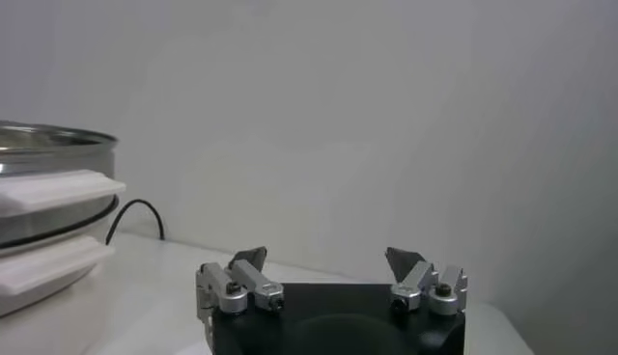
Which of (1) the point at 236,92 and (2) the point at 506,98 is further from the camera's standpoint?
(1) the point at 236,92

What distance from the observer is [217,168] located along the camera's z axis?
583 mm

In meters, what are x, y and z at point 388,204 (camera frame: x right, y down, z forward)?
(0.126, 0.042, 0.523)

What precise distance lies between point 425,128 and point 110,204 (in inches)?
17.13

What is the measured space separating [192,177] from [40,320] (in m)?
0.354

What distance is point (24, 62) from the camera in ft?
2.122

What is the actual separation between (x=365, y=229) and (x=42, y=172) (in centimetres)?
43.1

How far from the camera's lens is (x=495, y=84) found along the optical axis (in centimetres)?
45.7

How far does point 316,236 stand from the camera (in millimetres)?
562

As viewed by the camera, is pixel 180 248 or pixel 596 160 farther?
pixel 180 248

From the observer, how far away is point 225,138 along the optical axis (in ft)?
1.871

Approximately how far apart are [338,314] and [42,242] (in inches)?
9.70

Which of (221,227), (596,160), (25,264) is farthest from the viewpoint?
(221,227)

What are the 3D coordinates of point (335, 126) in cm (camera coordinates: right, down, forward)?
(3.8, -8.5, 52.1)

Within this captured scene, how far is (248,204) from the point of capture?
0.580 meters

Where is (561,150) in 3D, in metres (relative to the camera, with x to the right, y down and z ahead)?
(0.359, -0.040, 0.452)

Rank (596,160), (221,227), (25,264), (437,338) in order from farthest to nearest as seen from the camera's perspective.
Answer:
(221,227) → (596,160) → (25,264) → (437,338)

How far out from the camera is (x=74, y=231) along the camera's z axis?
0.272 metres

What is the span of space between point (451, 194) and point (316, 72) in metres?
0.291

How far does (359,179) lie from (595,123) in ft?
1.107

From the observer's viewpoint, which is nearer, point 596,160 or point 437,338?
point 437,338

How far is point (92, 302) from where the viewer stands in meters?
0.323

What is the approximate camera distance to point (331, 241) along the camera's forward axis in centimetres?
55.7
